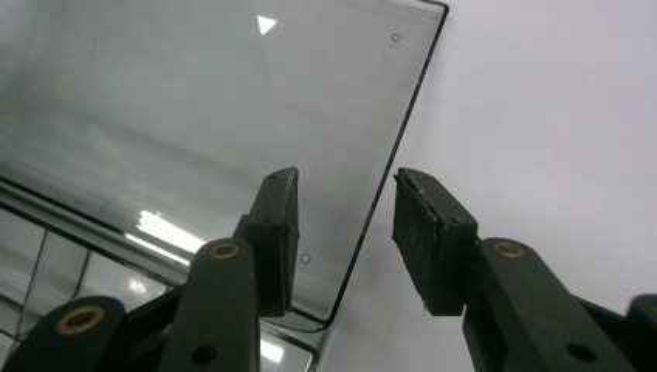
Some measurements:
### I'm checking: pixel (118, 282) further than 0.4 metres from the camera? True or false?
false

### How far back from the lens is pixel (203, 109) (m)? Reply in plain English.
That's 0.148 metres.

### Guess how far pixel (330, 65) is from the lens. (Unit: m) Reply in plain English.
Depth: 0.139 metres.

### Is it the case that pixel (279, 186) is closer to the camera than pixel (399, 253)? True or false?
true

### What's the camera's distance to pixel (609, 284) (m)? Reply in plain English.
Its depth is about 0.123 metres.

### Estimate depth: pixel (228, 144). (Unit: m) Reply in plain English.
Roughly 0.146 metres.

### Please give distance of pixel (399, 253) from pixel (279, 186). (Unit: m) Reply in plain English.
They're about 0.066 metres apart.

